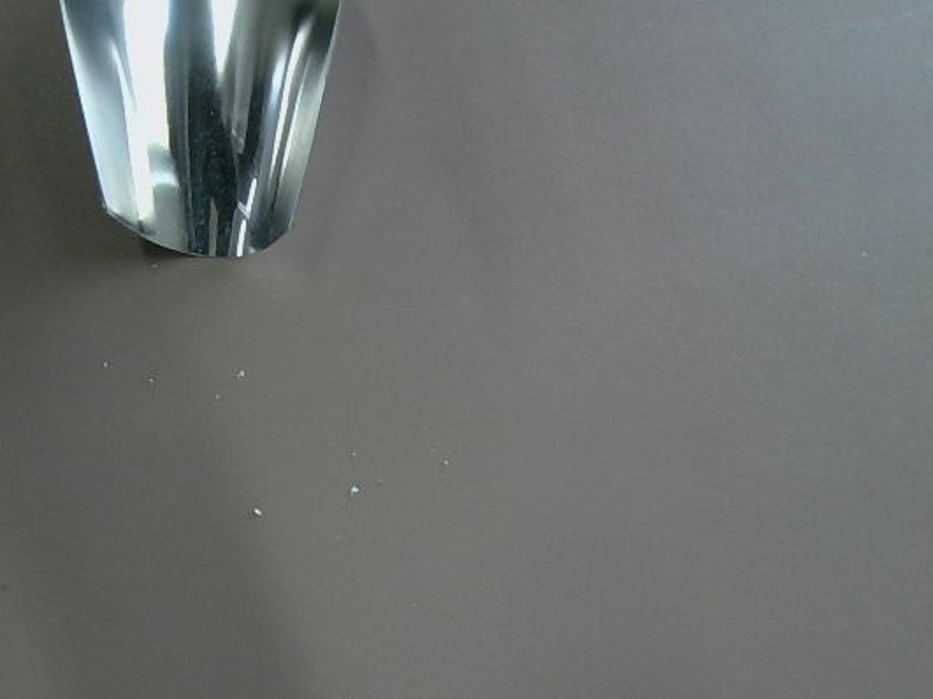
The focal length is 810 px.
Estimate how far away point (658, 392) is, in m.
0.33
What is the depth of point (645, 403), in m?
0.33
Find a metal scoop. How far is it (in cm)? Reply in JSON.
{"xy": [195, 88], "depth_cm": 29.1}
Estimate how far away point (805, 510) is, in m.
0.33
